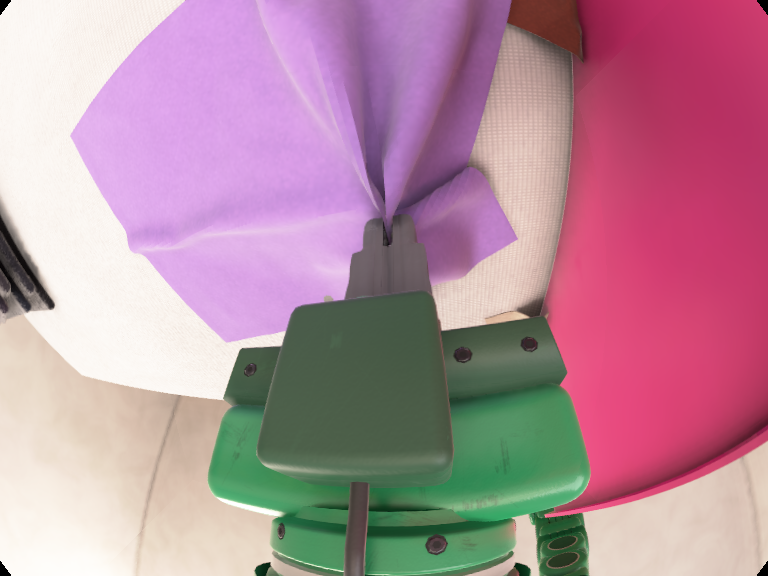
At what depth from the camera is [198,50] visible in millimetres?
119

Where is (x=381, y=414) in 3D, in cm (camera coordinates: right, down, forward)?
(0.0, 1.9, 3.9)

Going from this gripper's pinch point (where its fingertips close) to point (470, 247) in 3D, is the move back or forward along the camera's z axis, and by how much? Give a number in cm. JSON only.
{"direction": "forward", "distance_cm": 7.4}

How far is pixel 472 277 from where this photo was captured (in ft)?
0.86

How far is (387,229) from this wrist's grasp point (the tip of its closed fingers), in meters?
0.02

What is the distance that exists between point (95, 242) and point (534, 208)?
1.642ft

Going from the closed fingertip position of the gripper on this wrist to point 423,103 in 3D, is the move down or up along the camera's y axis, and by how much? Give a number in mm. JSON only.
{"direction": "up", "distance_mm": 58}

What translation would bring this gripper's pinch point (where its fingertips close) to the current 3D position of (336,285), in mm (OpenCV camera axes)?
(-49, 26, 105)

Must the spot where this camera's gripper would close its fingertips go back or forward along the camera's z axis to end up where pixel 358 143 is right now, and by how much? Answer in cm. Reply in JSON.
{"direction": "back", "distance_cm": 4.0}

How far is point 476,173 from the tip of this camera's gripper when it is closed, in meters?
0.08

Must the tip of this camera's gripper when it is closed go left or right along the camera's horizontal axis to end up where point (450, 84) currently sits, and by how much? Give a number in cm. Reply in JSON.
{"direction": "right", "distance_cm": 3.3}

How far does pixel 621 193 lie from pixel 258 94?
0.23m

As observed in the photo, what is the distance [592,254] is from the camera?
16.8cm

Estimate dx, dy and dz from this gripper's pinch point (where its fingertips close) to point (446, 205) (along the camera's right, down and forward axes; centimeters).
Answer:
(3.6, -2.6, 2.0)

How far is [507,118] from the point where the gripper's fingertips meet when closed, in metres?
0.12

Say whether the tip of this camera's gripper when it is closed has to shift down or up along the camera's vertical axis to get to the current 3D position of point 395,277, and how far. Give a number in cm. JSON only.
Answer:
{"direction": "down", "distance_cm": 2.4}

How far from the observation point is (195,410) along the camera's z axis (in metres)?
2.18

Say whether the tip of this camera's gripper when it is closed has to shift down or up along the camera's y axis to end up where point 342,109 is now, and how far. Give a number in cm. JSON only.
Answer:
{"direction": "up", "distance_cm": 5.2}

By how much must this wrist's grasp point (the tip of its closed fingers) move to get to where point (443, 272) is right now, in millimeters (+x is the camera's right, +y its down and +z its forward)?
(37, 17, 38)

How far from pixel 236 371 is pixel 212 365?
41.6 cm
